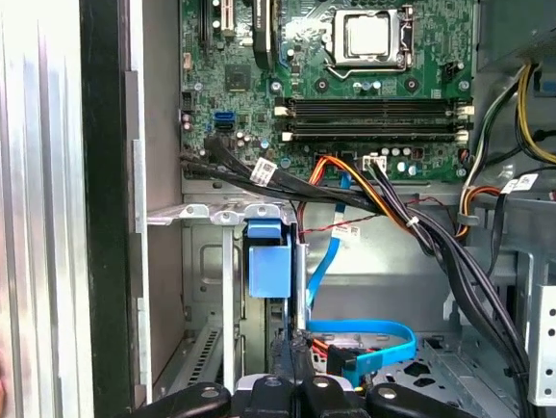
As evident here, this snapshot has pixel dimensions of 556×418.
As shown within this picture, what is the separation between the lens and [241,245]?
199 mm

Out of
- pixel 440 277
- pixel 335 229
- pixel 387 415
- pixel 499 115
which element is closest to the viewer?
pixel 387 415

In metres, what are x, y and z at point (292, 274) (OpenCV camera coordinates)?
(0.008, 0.034, 0.202)

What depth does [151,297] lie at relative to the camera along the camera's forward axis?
0.854ft

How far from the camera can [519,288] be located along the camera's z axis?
1.095 feet

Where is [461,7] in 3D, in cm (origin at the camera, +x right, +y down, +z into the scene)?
(15.1, -16.7, 31.6)

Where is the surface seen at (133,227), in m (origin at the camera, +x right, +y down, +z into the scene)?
(-0.069, 0.009, 0.179)

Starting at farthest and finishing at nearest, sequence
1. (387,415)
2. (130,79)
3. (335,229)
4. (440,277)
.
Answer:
1. (440,277)
2. (335,229)
3. (130,79)
4. (387,415)

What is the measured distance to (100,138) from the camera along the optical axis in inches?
6.72

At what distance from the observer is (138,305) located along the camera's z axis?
0.603 ft

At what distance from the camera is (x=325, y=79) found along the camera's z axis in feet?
1.049

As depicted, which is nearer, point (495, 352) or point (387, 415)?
point (387, 415)

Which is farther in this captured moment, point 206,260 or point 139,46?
point 206,260

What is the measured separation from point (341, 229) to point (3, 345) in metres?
0.346

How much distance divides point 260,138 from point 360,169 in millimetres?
87

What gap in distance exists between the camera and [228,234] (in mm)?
193

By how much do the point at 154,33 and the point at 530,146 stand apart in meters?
0.292

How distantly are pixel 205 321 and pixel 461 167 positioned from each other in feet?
0.862

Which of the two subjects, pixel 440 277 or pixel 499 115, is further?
pixel 440 277

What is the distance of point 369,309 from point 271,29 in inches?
9.94

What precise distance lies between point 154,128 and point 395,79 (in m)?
0.200

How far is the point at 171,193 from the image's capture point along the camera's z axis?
303 millimetres

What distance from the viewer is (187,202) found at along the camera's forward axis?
1.106 feet
